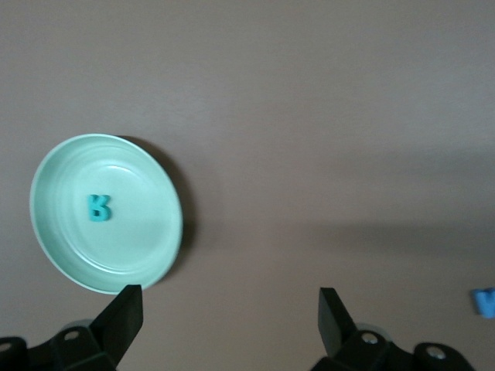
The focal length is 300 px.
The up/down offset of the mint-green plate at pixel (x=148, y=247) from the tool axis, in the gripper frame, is 1.2 inches down.
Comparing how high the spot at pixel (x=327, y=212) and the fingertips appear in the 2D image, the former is higher.
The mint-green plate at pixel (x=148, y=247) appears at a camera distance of 14.8 inches.
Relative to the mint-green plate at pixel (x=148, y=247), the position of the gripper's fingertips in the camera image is lower.
